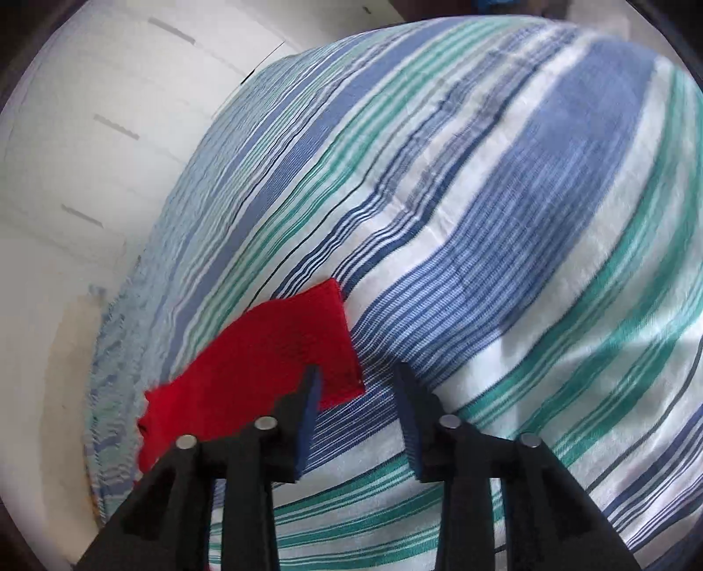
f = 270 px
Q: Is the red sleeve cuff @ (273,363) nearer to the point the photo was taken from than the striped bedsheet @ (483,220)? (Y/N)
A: N
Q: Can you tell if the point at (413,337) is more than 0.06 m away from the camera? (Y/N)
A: Y
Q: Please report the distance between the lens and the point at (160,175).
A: 143.2 cm
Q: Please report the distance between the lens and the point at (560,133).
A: 8.9 cm
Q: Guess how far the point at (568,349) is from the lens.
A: 7.8 cm
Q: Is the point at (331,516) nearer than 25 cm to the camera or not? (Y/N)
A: Y
